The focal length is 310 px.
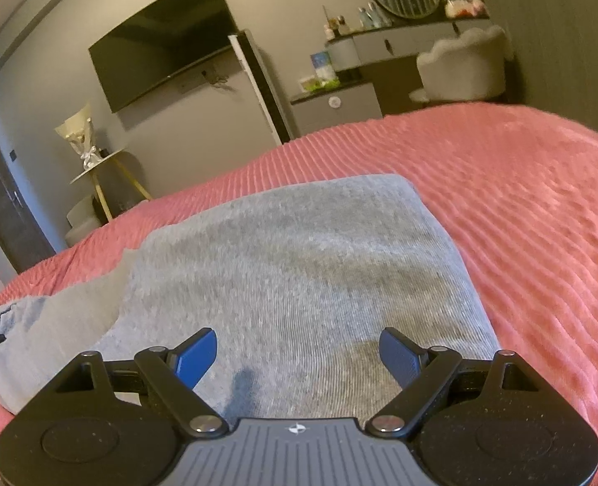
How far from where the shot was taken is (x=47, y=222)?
2.099m

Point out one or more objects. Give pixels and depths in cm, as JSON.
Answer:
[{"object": "pink bedspread", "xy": [521, 212], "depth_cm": 22.1}]

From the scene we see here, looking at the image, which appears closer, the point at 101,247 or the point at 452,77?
the point at 101,247

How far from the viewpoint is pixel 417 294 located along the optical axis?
0.166 meters

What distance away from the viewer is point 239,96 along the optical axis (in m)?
1.805

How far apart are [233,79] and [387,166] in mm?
1751

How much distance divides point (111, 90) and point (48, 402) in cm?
226.1

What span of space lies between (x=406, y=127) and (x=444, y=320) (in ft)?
1.442

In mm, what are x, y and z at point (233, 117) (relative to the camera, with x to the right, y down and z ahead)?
(-422, -827, 1871)

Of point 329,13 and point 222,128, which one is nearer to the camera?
point 329,13

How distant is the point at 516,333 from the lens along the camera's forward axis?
0.465ft

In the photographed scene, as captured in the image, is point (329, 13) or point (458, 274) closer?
point (458, 274)

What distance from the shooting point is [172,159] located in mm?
1990

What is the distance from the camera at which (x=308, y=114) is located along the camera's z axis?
56.05 inches

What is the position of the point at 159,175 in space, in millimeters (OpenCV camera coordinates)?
(-1004, -503, 2038)

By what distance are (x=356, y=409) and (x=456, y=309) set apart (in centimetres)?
7.6

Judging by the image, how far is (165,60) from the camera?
1.584 meters

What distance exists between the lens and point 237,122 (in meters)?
1.886
